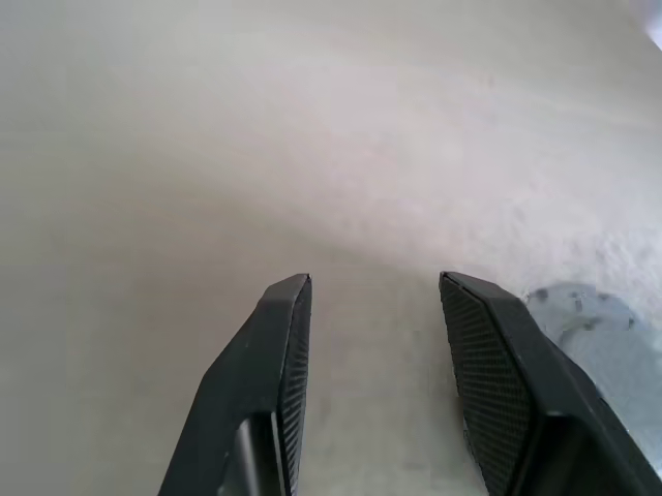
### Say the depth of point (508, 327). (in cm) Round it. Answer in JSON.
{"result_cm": 7}

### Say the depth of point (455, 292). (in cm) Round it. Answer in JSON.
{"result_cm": 9}

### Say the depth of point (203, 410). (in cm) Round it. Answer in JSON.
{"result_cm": 6}

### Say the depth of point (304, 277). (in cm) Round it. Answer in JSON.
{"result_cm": 10}

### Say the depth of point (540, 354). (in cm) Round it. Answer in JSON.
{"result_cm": 6}

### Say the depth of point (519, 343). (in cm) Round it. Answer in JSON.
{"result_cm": 7}

